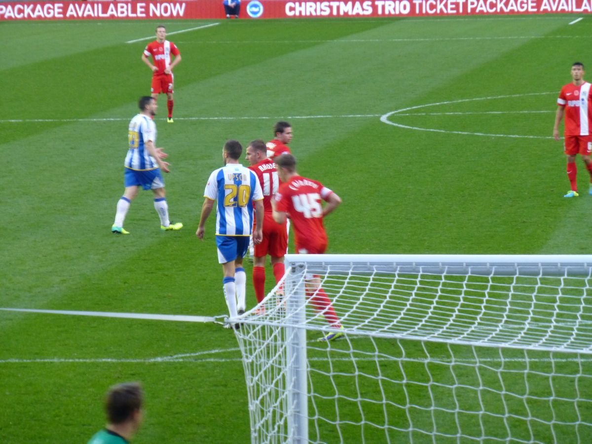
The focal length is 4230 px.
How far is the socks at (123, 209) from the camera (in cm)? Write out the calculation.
Edges: (125, 197), (116, 226)
Actual size ≈ 38.4 cm
Apparent size = √((125 - 116)² + (226 - 197)²) = 30 px
Depth = focal length × actual size / apparent size = 4230 × 38.4 / 30 = 5414.4 cm
